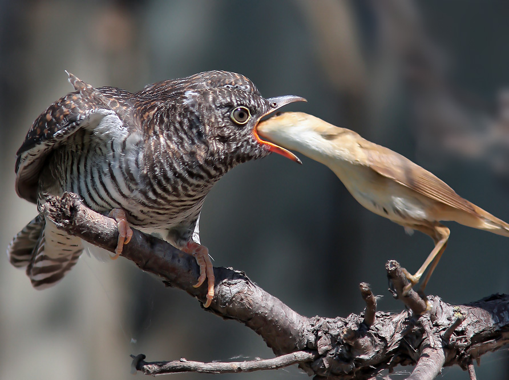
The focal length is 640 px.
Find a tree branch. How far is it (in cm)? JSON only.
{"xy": [219, 366], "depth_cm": 29.2}
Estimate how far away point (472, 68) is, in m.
0.417
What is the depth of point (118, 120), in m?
0.332
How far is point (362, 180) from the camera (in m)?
0.306
